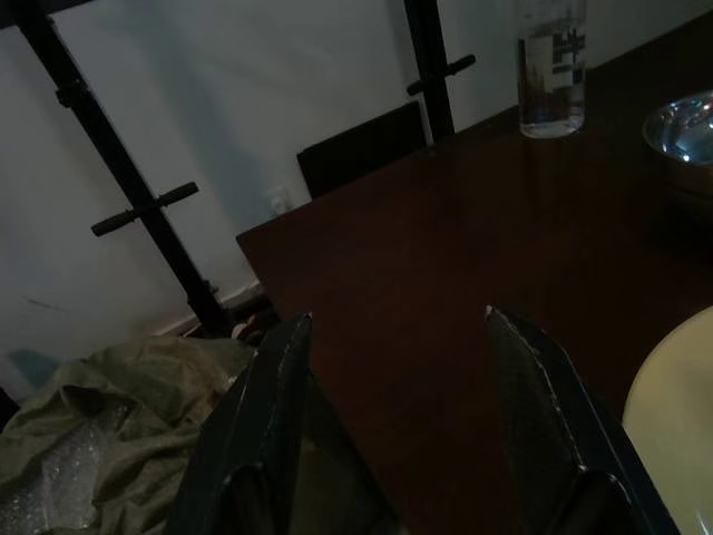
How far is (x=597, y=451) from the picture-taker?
0.067 meters

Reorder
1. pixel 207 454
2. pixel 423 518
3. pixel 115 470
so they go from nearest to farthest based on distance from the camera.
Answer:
pixel 207 454
pixel 423 518
pixel 115 470

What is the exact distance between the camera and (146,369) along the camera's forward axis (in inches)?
30.81

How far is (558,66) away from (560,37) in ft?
0.093

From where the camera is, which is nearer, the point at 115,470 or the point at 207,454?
the point at 207,454

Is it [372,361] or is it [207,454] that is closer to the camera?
[207,454]

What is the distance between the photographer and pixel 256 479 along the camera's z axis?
2.54 inches

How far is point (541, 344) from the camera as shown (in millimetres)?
86

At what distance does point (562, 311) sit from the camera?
30.2 cm

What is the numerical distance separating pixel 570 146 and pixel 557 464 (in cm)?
49.6

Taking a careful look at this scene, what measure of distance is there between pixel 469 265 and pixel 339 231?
0.162m

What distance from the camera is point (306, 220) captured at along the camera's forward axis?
52.5 cm

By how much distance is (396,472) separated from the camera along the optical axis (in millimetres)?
243

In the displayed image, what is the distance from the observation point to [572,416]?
0.237ft

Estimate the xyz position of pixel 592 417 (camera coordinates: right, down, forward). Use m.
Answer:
(0.036, 0.024, 0.072)

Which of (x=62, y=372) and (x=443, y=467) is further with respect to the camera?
(x=62, y=372)

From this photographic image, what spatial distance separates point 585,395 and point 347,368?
250mm

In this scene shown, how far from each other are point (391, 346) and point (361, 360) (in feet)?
0.077

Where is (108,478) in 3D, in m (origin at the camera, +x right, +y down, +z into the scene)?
(-0.357, 0.300, 0.641)

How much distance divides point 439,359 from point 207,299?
0.999m

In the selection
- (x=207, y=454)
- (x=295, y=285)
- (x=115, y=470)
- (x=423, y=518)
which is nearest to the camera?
(x=207, y=454)

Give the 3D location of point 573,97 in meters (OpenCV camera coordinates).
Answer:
(0.236, -0.188, 0.504)

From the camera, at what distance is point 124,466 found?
2.080 feet
